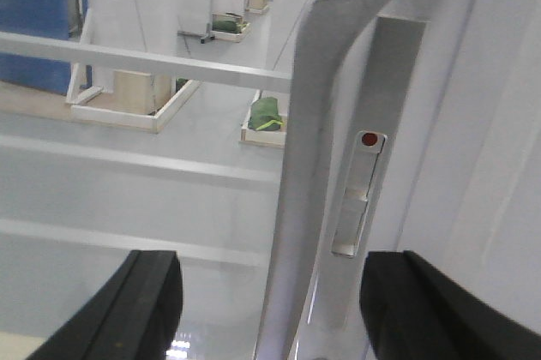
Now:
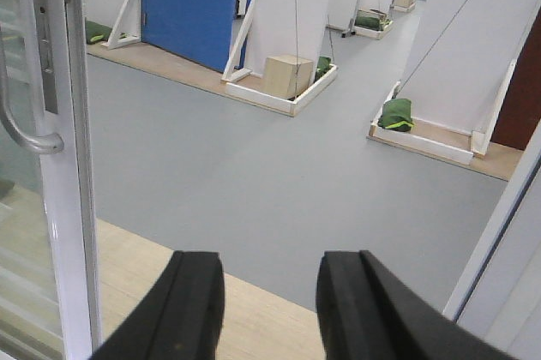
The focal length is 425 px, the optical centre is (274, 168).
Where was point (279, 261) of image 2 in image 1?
hidden
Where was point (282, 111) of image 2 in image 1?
[143, 129]
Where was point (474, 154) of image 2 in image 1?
hidden
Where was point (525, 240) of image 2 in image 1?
hidden
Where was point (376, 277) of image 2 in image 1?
on the gripper
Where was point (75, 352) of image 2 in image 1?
out of view
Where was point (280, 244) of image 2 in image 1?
hidden
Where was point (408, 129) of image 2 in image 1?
[278, 127]
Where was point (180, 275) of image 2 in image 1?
on the gripper
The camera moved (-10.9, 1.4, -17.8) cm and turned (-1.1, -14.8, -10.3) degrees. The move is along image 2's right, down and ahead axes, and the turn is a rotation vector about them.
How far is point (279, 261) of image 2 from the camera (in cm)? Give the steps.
Match in image 1: hidden, so can't triangulate
Estimated depth: about 168.6 cm
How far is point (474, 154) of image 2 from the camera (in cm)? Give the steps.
Match in image 1: hidden, so can't triangulate
Estimated depth: about 283.2 cm
